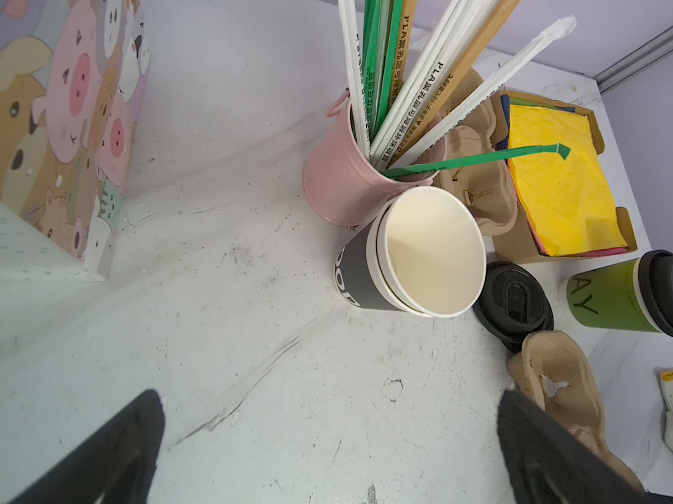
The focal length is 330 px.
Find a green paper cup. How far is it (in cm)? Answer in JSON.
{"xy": [648, 294], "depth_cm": 35.5}
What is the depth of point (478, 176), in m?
0.41
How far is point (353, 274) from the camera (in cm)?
27.9
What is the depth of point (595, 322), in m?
0.42
